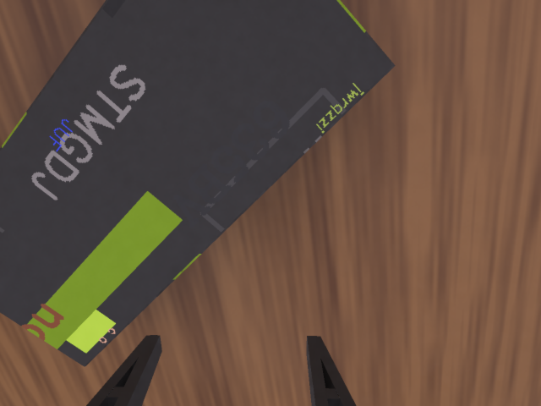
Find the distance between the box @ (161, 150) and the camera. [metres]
0.112 metres
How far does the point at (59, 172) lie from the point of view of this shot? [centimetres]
11.5 centimetres
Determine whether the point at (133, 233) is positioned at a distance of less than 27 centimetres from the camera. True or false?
True
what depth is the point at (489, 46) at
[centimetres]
13.4 centimetres
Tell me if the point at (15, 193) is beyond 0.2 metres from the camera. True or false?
False
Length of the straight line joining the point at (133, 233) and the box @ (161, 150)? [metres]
0.031 metres
